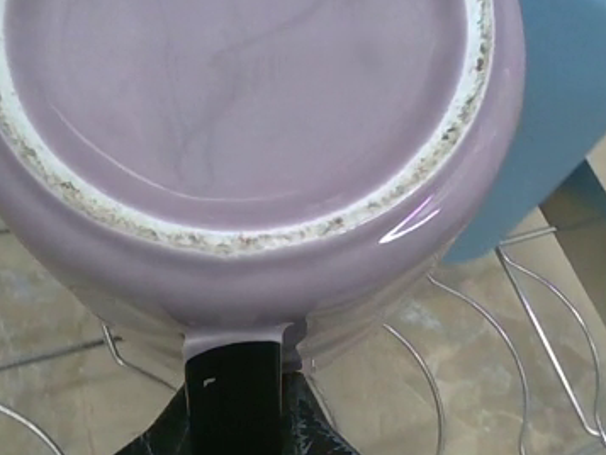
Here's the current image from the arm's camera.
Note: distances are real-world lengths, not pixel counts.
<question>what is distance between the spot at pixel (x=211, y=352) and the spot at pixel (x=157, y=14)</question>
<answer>The distance is about 0.047 meters.</answer>
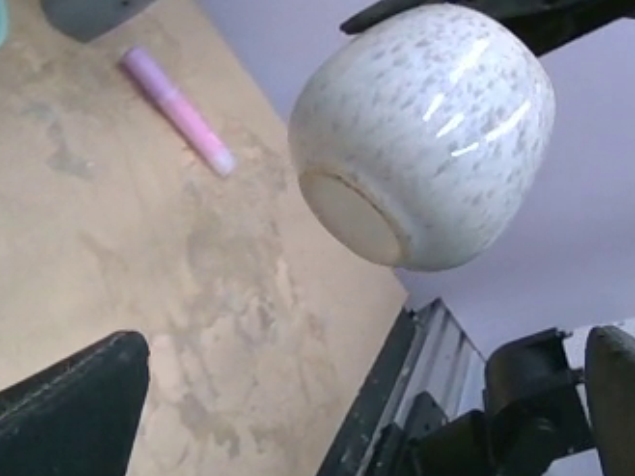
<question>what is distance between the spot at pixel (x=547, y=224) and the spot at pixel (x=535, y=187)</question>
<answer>The distance is about 0.042 meters.</answer>
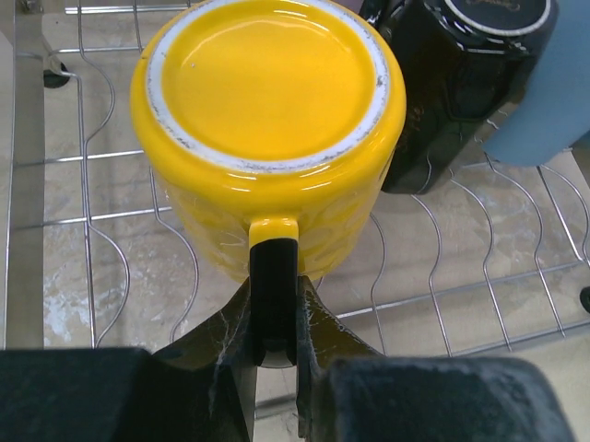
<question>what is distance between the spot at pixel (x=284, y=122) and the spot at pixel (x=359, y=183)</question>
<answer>The distance is about 0.026 meters.</answer>
